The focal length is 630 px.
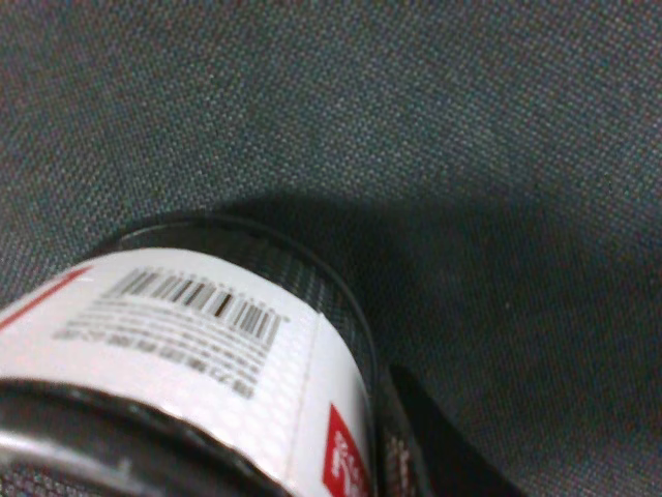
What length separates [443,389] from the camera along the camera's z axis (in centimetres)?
18.6

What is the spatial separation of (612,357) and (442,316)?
2.01 inches

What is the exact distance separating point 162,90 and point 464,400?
0.404 feet

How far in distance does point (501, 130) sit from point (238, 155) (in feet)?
0.24

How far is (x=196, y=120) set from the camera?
0.572ft

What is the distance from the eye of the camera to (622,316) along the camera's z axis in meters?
0.18

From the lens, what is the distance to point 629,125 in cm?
17.5

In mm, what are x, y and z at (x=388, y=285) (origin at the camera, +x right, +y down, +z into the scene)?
(16, 10, 181)

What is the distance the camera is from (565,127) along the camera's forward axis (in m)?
0.17

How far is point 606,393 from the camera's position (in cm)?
18.6

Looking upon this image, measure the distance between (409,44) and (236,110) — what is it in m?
0.05

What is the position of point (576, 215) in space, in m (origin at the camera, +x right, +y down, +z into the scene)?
(0.069, -0.010, 0.179)

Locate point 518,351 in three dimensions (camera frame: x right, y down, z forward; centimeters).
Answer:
(5.4, 3.0, 18.5)

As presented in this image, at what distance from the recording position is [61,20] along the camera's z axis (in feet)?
0.56

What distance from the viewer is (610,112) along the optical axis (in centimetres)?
17.5

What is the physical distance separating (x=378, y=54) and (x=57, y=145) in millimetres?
92

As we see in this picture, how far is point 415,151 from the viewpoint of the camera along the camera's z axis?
0.577ft
